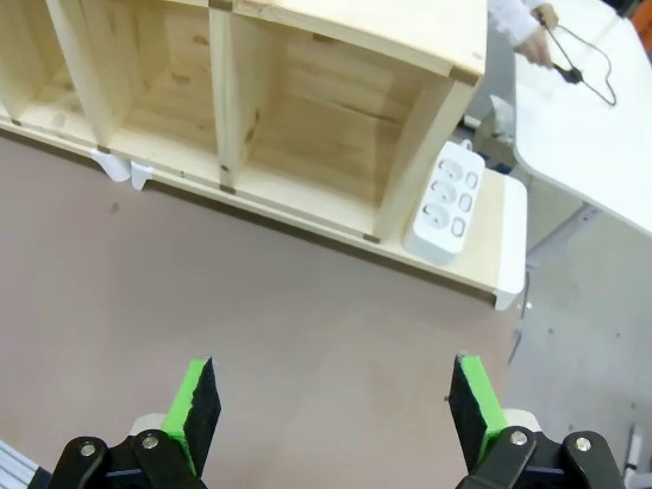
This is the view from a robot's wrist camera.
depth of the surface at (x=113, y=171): 56.0 centimetres
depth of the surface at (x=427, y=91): 43.1 centimetres
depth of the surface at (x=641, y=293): 180.7 centimetres
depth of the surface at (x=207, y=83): 58.8 centimetres
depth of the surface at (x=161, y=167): 52.5 centimetres
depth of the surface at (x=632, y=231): 198.5 centimetres
